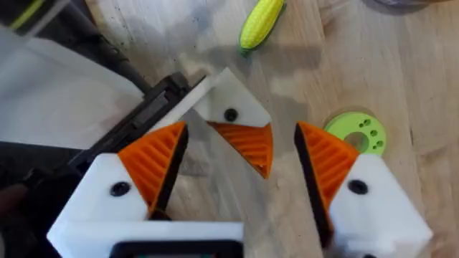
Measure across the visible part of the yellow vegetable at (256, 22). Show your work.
True span ≈ 3.4 cm
Edges: (246, 17), (270, 30)
Span in the image = √((270 − 246)² + (30 − 17)²) = 27 px
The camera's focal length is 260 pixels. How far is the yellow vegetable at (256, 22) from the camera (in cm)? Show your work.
Distance from the camera = focal length × true span / span in the image = 260 × 3.4 / 27 = 32.7 cm
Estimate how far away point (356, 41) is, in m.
0.360
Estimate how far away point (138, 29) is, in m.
0.358
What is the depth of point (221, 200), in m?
0.420
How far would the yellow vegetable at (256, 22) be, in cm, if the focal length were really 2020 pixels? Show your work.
Distance from the camera = focal length × true span / span in the image = 2020 × 3.4 / 27 = 254.4 cm
